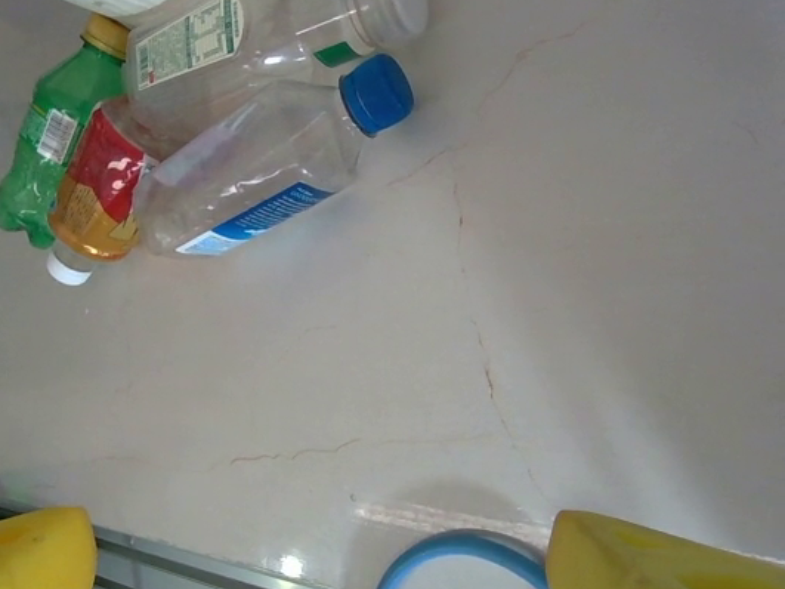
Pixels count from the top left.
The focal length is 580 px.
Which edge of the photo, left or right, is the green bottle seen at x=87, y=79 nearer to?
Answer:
left
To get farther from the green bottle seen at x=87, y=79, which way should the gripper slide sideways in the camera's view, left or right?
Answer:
right
